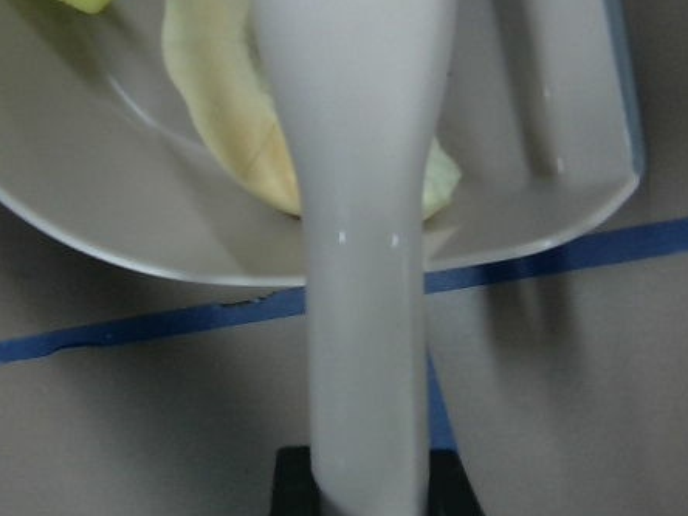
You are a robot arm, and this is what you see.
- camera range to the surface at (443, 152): 0.198 metres
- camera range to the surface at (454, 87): 0.194 metres
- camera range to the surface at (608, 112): 0.185 metres
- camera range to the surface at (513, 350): 0.224 metres
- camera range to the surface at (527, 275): 0.214 metres
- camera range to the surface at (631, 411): 0.220 metres
